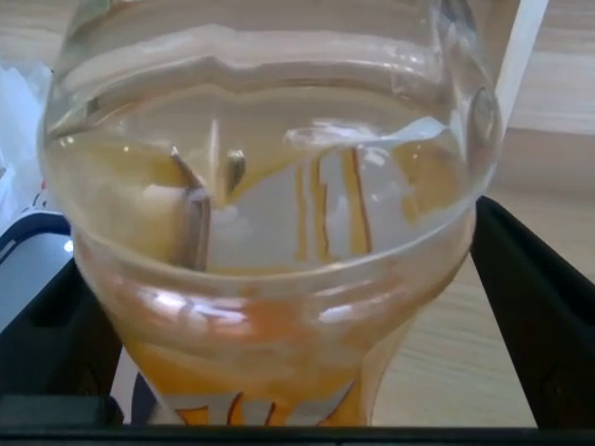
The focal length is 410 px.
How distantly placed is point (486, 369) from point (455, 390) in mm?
24

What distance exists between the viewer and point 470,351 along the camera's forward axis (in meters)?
0.231

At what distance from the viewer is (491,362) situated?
0.225 metres

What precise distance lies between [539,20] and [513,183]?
133 mm

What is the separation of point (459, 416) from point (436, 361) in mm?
31

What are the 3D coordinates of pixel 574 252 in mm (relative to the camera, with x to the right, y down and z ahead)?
(202, 21, 306)

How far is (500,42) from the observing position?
1.087ft

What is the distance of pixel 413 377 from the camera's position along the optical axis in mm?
217

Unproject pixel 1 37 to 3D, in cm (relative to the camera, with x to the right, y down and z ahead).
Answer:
(-37.6, -23.6, 50.2)

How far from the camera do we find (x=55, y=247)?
0.200 metres

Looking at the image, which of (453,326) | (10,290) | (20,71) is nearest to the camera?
(10,290)

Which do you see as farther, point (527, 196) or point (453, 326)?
point (527, 196)

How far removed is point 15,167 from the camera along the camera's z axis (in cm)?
27.6

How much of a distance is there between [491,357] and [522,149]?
0.261 m

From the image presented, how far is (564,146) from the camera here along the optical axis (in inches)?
16.03

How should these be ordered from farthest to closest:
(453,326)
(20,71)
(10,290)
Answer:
(20,71), (453,326), (10,290)

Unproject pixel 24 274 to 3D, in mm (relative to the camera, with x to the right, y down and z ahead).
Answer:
(-129, 24, 187)

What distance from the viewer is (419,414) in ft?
0.661

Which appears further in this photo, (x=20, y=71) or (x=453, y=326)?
(x=20, y=71)

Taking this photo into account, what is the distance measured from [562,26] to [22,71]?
45.7cm

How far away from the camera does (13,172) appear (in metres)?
0.273
